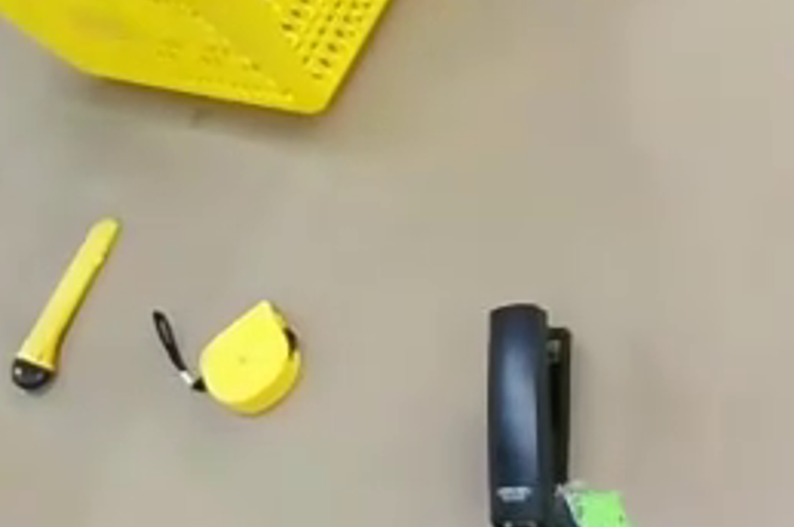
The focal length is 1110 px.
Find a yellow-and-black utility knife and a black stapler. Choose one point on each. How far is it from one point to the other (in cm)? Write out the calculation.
Yellow-and-black utility knife: pixel (38, 353), depth ≈ 78.1 cm
Black stapler: pixel (528, 360), depth ≈ 53.4 cm
Difference in the image plane ≈ 28.9 cm
Depth difference = 78.1 - 53.4 = 24.7 cm
Distance = √(difference in the image plane² + depth difference²) = √(28.9² + 24.7²) = 38.0 cm
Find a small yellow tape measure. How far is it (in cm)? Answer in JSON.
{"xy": [249, 363], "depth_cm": 66.6}
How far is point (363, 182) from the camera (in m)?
0.732
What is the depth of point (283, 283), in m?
0.718
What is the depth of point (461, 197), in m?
0.682
